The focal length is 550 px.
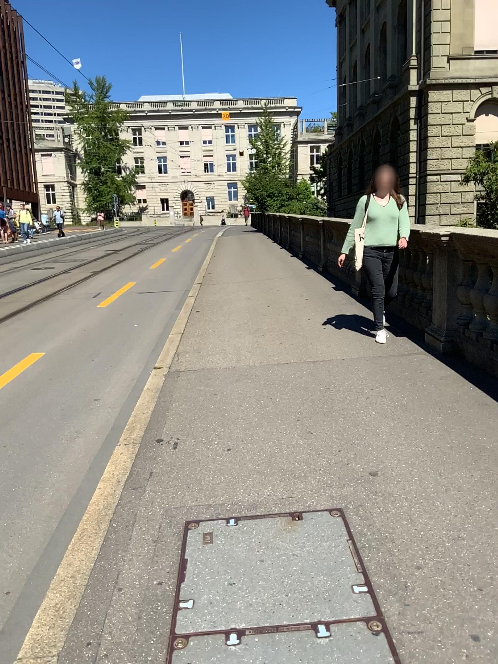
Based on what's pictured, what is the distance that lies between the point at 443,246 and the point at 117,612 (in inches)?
154

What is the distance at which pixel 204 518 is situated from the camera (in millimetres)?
2535

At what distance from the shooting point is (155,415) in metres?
3.92

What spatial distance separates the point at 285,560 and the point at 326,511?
388mm

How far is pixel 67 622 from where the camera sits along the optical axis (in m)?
1.96

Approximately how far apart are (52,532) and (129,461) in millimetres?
652

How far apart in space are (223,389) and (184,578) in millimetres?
2300

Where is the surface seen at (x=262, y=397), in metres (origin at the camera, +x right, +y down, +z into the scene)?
(0.09, 0.50, 4.16)

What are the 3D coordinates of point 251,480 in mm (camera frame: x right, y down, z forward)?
(8, 780, 2875)

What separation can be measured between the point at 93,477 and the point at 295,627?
5.34ft

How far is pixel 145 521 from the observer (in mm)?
2564

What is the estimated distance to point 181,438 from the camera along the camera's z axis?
349 cm

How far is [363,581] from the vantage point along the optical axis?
205cm

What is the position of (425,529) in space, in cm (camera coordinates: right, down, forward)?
(75, 85, 236)

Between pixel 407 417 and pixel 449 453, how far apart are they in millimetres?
569

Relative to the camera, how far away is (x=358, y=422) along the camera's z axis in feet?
11.7

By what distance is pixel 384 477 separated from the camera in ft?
9.22

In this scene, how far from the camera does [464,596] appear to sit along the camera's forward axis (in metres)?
1.95
